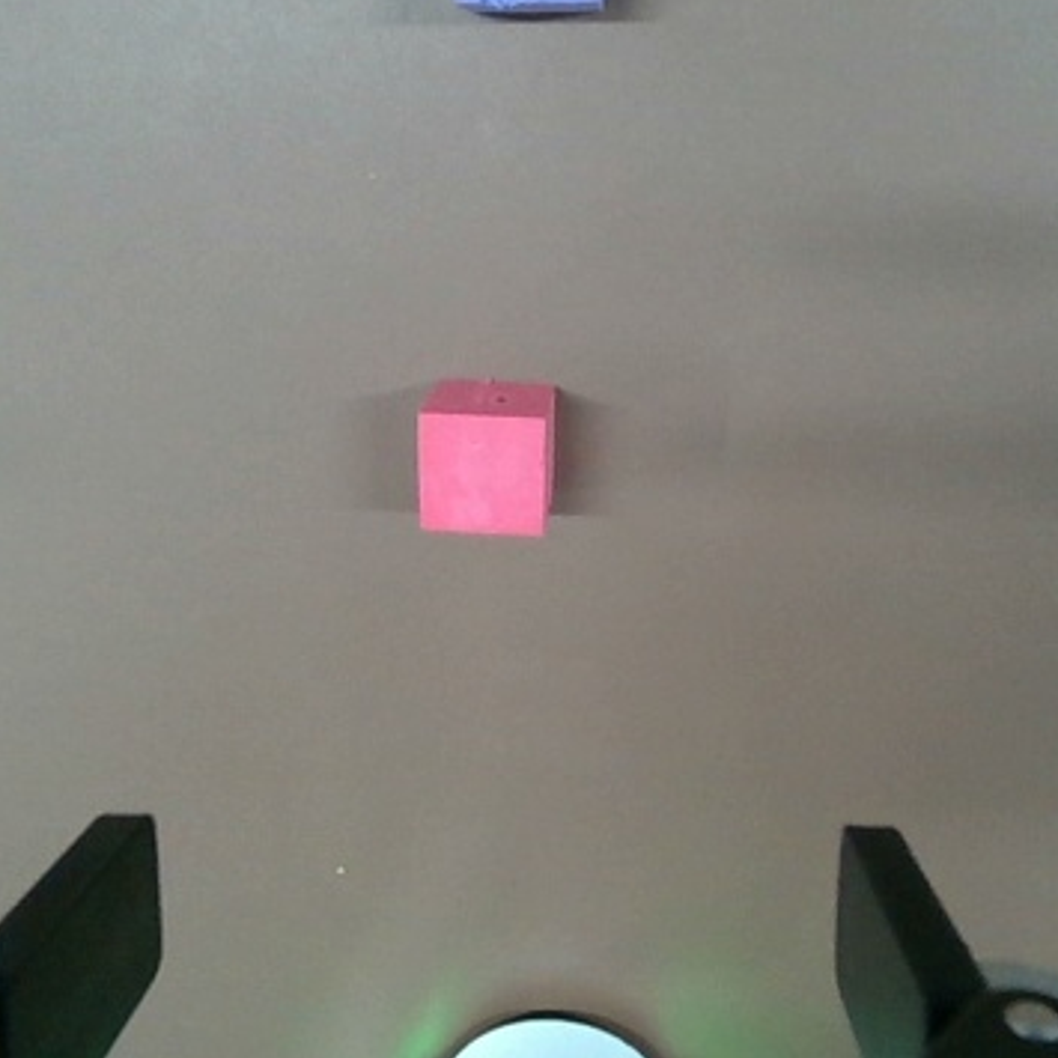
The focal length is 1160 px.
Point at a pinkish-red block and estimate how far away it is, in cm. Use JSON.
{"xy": [487, 433], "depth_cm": 53.7}
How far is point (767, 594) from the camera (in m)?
0.618
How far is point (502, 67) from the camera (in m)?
0.544
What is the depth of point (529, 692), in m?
0.643
